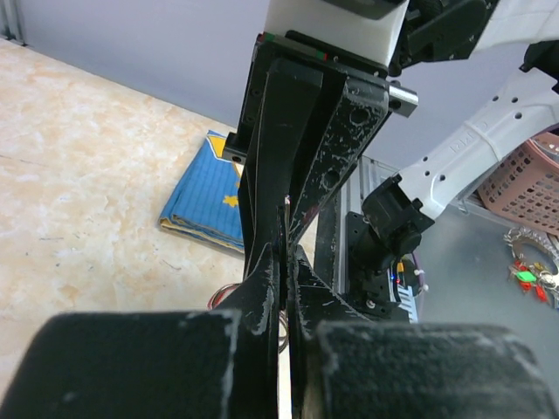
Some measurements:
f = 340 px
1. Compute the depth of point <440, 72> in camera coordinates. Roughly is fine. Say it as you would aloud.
Sixty-four centimetres
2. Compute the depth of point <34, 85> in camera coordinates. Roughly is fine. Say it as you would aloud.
Fifty-seven centimetres
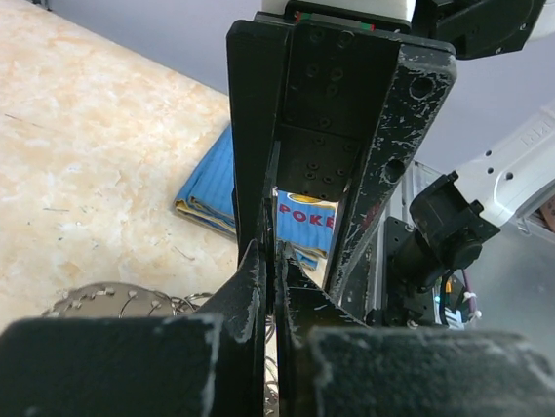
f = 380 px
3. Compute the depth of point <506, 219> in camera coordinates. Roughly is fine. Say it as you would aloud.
Forty centimetres
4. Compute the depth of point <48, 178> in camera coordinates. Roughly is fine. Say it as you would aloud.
Forty-two centimetres
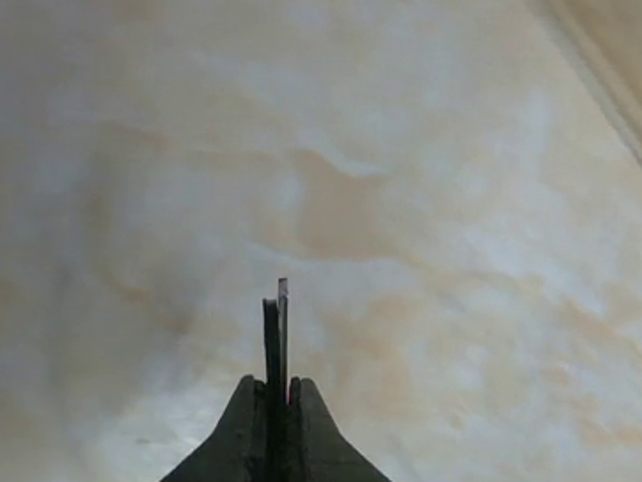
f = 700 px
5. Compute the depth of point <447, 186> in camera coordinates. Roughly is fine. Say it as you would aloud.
Twenty-two centimetres
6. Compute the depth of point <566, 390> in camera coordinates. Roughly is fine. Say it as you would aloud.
Twenty-four centimetres
